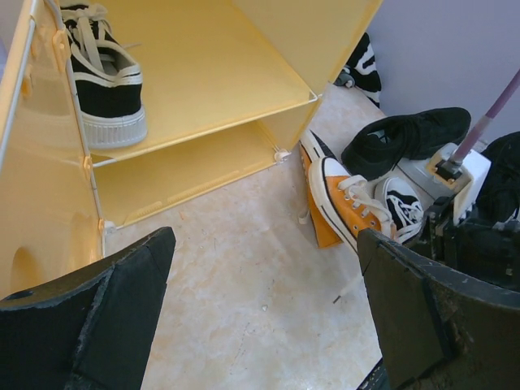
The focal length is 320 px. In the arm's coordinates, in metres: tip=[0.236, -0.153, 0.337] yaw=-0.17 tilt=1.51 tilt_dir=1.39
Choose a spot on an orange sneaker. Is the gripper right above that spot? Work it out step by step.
Orange sneaker: pixel (351, 211)
Spot straight below the gripper: (199, 355)
Error right in the picture ≈ 0.202 m
Error up in the picture ≈ 0.203 m
Picture right, in the arm's axes = (cos(yaw), sin(yaw)) = (cos(-0.17), sin(-0.17)) = (0.986, -0.169)
Picture up, in the arm's axes = (-sin(yaw), cos(yaw)) = (0.169, 0.986)
Move = error right * picture right + error up * picture up = 0.202 * (0.986, -0.169) + 0.203 * (0.169, 0.986) = (0.233, 0.166) m
Goal = tip + move = (0.236, -0.153) + (0.233, 0.166) = (0.469, 0.013) m
Length of the move = sqrt(0.233^2 + 0.166^2) = 0.286 m
Lined up (within 0.02 m)? 0.286 >= 0.02, so no
